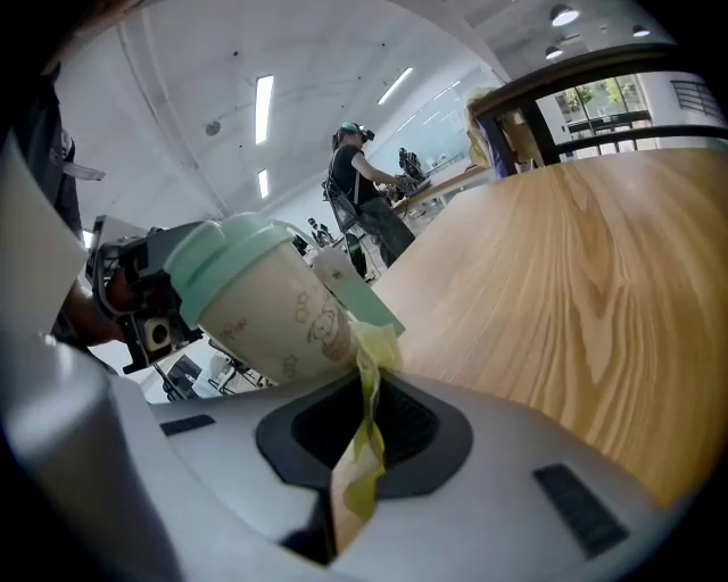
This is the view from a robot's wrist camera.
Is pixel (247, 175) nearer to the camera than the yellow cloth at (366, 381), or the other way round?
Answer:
It looks like the yellow cloth at (366, 381) is nearer.
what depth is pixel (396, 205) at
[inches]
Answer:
52.3 in from the camera.
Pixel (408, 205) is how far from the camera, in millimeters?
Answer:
Pixel (408, 205) sits about 1233 mm away.
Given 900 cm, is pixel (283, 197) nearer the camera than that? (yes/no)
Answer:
yes
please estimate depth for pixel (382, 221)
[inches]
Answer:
Roughly 45.8 in from the viewpoint.
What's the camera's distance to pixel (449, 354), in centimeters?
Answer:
15.5 cm, roughly.
